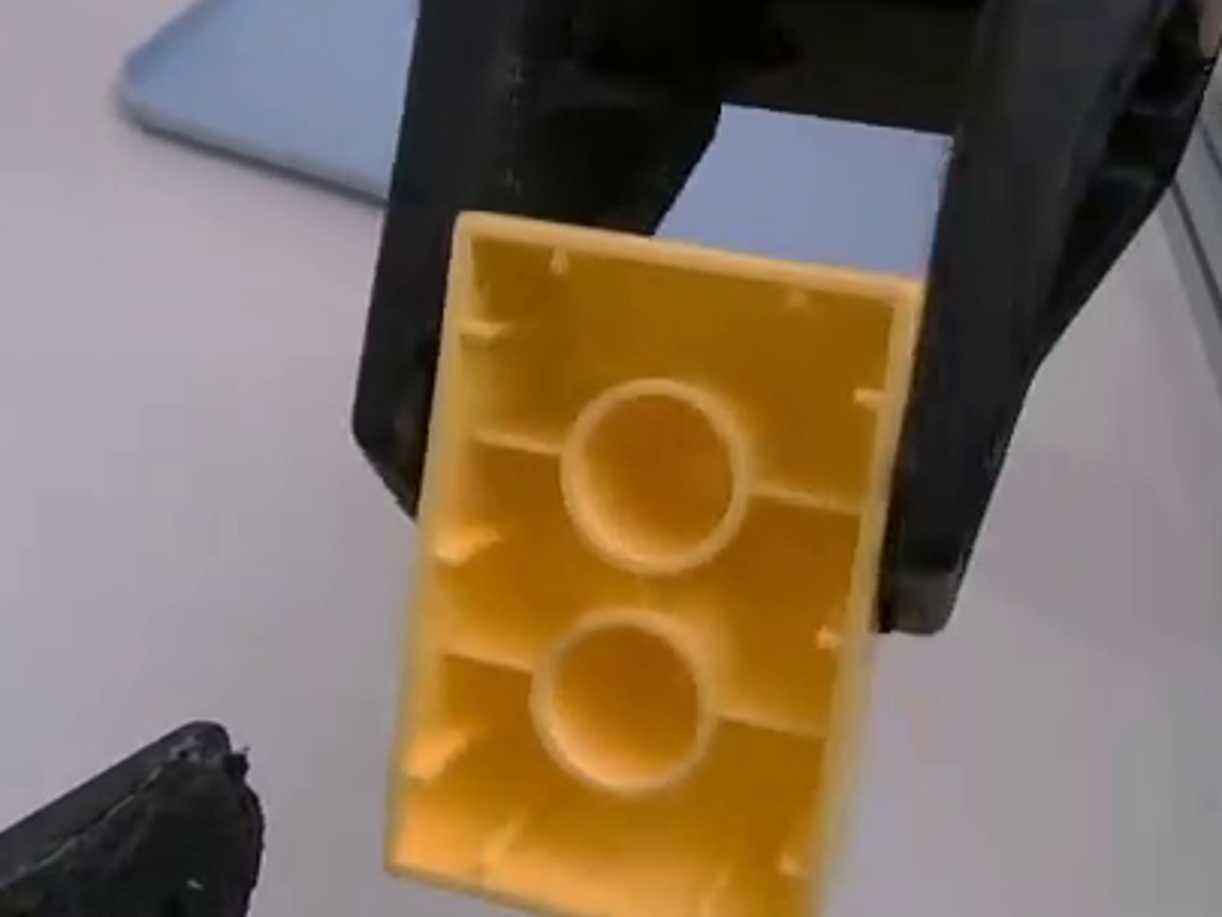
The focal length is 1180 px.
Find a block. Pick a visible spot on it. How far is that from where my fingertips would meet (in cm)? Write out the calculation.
Where the fingertips would meet: at (752, 795), depth ~ 9.5 cm
Block: at (638, 592), depth ~ 8.2 cm
Forward = object depth - fingertip depth = 8.2 - 9.5 = -1.3 cm
Right of the fingertips ~ -0.8 cm
Down from the fingertips ~ -1.9 cm
Total distance = sqrt(forward**2 + right**2 + down**2) = sqrt((-1.3)**2 + (-0.8)**2 + (-1.9)**2) = 2.4 cm
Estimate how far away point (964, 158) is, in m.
0.078
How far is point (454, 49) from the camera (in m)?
0.086
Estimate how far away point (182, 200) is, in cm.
46.2
